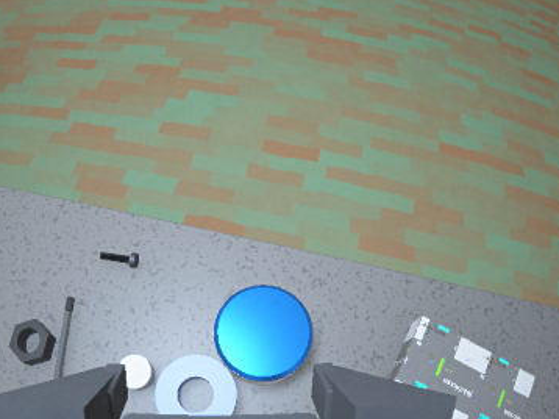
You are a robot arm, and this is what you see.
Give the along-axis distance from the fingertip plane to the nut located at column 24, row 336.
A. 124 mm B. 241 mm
B. 241 mm
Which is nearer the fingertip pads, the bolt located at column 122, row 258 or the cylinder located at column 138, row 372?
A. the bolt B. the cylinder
B. the cylinder
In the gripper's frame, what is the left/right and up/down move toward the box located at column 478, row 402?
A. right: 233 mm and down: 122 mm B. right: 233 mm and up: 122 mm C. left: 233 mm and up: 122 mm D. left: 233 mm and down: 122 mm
A. right: 233 mm and down: 122 mm
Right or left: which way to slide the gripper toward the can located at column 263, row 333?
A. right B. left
A. right
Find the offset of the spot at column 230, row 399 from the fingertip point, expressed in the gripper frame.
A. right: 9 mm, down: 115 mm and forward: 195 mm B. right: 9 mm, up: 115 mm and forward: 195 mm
A. right: 9 mm, down: 115 mm and forward: 195 mm
